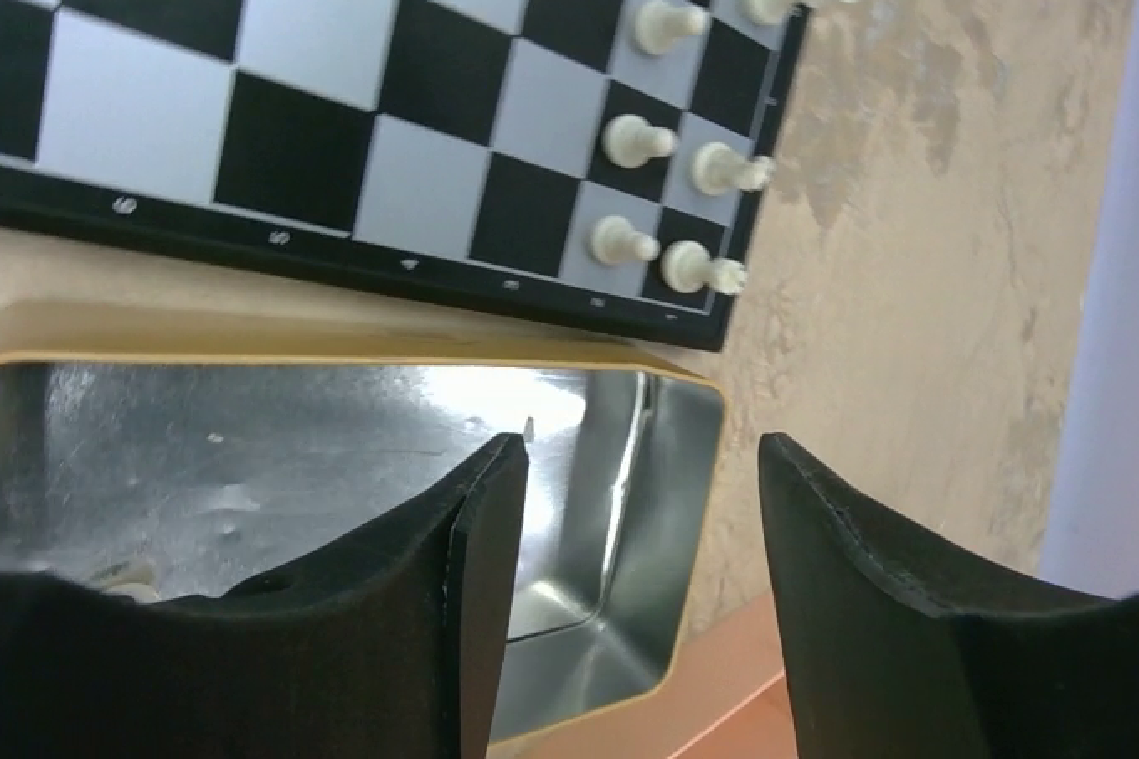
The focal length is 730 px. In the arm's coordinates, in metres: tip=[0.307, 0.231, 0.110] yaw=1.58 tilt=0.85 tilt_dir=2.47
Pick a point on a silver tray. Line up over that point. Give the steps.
Silver tray: at (193, 469)
Going straight down, the gripper lands at: (517, 378)
Gap right in the image ≈ -0.075 m
Gap up in the image ≈ -0.023 m
Image right, in the arm's axes = (cos(yaw), sin(yaw)) = (cos(1.58), sin(1.58)) = (-0.009, 1.000)
Image up, in the arm's axes = (-sin(yaw), cos(yaw)) = (-1.000, -0.009)
Move = gap right × image right + gap up × image up = -0.075 × (-0.009, 1.000) + (-0.023) × (-1.000, -0.009) = (0.024, -0.075) m
New position = tip + move = (0.307, 0.231) + (0.024, -0.075) = (0.331, 0.156) m
Distance to move = √(0.024² + (-0.075)²) = 0.079 m
Lined up before moving (within 0.02 m)? 0.079 ≥ 0.02, so no
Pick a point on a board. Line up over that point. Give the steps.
Board: at (317, 118)
Going straight down, the gripper lands at: (517, 378)
Gap right in the image ≈ -0.037 m
Gap up in the image ≈ 0.066 m
Image right, in the arm's axes = (cos(yaw), sin(yaw)) = (cos(1.58), sin(1.58)) = (-0.009, 1.000)
Image up, in the arm's axes = (-sin(yaw), cos(yaw)) = (-1.000, -0.009)
Move = gap right × image right + gap up × image up = -0.037 × (-0.009, 1.000) + 0.066 × (-1.000, -0.009) = (-0.066, -0.038) m
New position = tip + move = (0.307, 0.231) + (-0.066, -0.038) = (0.241, 0.193) m
Distance to move = √((-0.066)² + (-0.038)²) = 0.076 m
Lined up before moving (within 0.02 m)? 0.076 ≥ 0.02, so no
